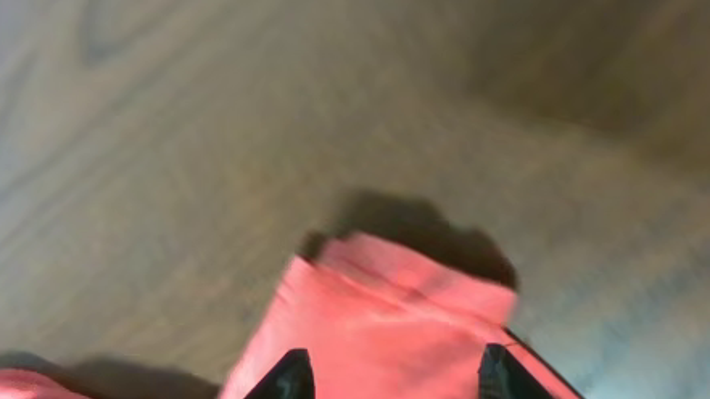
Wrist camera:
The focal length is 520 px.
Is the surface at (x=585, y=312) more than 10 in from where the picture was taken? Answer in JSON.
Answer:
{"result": false}
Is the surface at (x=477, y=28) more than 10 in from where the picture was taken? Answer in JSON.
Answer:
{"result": false}
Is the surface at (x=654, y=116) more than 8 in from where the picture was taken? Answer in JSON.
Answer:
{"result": false}
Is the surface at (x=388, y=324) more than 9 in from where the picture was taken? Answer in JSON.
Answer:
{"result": false}
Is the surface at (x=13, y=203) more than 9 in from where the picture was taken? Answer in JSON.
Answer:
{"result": true}
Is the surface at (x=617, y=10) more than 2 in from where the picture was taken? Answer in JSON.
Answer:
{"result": true}
